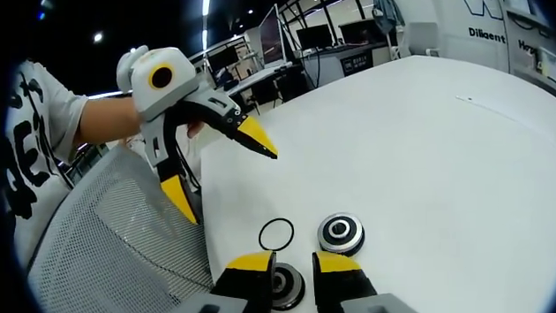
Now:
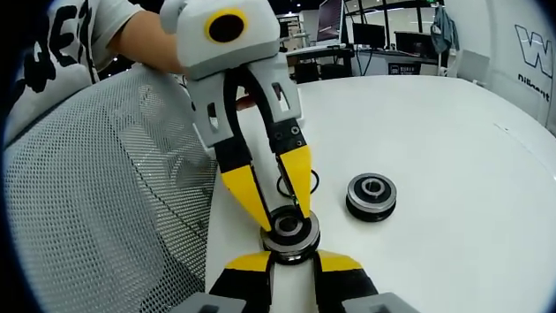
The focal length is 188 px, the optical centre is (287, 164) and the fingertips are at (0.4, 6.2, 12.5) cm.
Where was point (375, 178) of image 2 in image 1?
[339, 218]
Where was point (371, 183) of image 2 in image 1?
[336, 225]
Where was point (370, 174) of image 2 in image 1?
[334, 215]
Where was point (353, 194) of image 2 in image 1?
[323, 240]
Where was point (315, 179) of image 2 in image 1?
[290, 230]
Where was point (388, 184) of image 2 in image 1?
[353, 221]
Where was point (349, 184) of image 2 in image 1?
[318, 230]
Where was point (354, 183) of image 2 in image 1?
[322, 229]
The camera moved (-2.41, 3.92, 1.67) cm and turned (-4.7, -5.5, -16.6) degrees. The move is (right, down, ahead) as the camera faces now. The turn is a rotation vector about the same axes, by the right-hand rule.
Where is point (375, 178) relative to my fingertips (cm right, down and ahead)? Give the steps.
Match in image 1: (339, 218)
Lens distortion: too large to triangulate
Estimated depth ≈ 14.9 cm
Right of the camera ≈ 7.6 cm
Down from the camera ≈ 1.2 cm
Offset = (right, down, depth) − fingertips = (7.6, 1.2, 14.9) − (0.4, 6.2, 12.5) = (7.2, -5.0, 2.4) cm
Is that point where the fingertips would close? no
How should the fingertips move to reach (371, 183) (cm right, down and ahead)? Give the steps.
Match in image 1: (336, 225)
Lens distortion: too large to triangulate
Estimated depth ≈ 14.2 cm
Right of the camera ≈ 6.8 cm
Down from the camera ≈ 1.6 cm
Offset = (right, down, depth) − fingertips = (6.8, 1.6, 14.2) − (0.4, 6.2, 12.5) = (6.4, -4.6, 1.7) cm
Is that point where the fingertips would close? no
